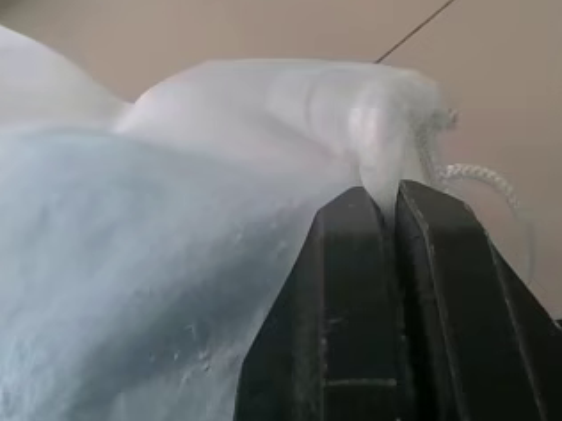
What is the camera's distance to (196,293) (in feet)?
0.282

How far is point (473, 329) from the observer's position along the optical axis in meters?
0.065

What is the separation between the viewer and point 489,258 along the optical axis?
0.074m

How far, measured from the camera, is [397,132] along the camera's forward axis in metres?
0.099

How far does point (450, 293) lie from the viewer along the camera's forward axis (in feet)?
0.225

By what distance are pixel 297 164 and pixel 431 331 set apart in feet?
0.141

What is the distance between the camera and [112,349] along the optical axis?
82 millimetres

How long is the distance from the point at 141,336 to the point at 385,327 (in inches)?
1.24

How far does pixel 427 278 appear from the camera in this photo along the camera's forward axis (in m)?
0.071

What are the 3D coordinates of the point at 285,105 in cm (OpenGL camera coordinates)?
(0.1, 1.7, -11.3)

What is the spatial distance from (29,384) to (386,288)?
1.66 inches

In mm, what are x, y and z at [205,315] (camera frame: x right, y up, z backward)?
(-9, -12, -85)

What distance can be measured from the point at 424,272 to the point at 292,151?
39mm

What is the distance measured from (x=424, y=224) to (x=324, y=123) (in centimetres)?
3.4

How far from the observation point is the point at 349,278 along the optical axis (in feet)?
0.236

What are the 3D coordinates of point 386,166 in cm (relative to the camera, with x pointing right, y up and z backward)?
(1.4, 0.6, -9.4)

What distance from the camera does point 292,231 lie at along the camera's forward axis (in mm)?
91
